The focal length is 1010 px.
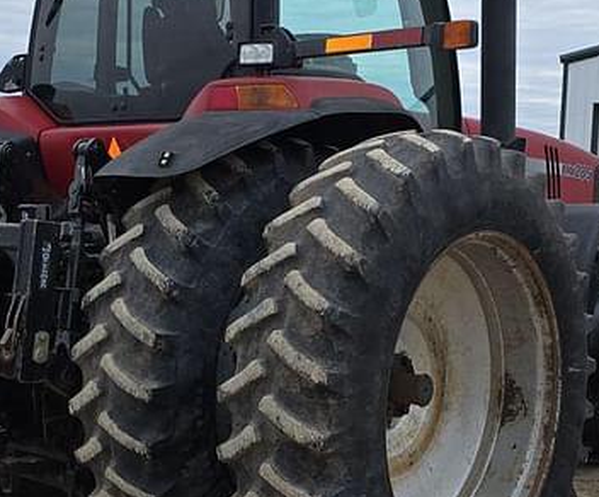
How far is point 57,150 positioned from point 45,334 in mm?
1005

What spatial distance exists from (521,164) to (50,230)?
1.51 metres

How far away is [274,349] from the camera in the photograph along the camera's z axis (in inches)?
101

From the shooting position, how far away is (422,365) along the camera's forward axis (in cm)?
356

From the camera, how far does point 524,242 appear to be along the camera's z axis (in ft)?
10.7

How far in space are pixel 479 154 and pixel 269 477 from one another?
1.19 m

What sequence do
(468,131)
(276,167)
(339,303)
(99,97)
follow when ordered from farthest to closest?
(468,131) > (99,97) > (276,167) > (339,303)

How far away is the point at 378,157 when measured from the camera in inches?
111

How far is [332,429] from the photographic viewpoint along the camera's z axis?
8.36ft

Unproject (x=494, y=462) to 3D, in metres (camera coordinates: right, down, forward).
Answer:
(0.67, 0.74, 3.52)

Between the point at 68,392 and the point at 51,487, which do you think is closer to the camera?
the point at 68,392

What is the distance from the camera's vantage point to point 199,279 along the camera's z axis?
2818 millimetres

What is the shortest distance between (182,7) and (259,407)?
5.51 feet

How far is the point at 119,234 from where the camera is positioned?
3.18m

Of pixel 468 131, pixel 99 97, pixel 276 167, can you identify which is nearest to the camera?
pixel 276 167

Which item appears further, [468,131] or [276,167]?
[468,131]

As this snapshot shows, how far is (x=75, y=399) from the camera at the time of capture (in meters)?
2.80

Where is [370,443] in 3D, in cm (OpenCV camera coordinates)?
(18, 51, 263)

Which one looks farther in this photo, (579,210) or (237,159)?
(579,210)

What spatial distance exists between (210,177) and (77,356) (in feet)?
2.10

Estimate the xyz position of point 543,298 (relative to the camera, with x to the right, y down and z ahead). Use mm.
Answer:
(821, 169, 3423)

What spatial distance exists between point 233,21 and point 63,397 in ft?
4.60

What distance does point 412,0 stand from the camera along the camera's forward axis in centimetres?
428
